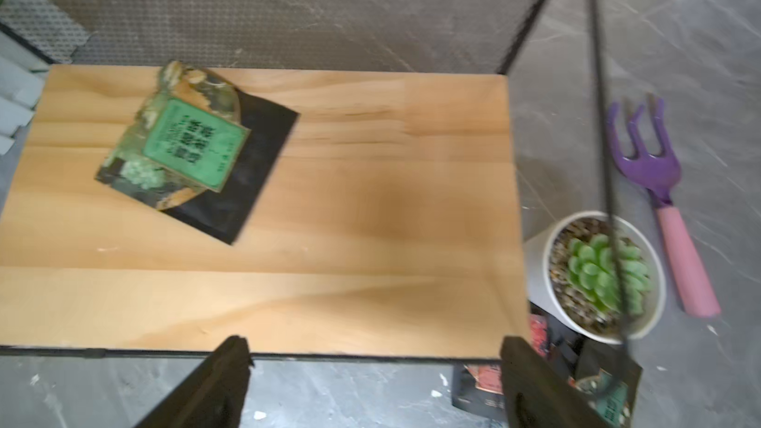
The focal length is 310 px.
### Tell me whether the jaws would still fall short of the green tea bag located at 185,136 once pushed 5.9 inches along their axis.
No

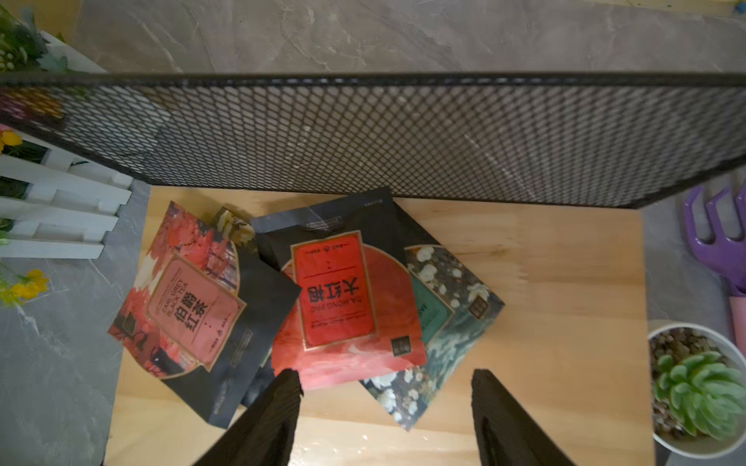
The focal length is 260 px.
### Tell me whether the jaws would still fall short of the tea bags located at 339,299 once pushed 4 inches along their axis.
No

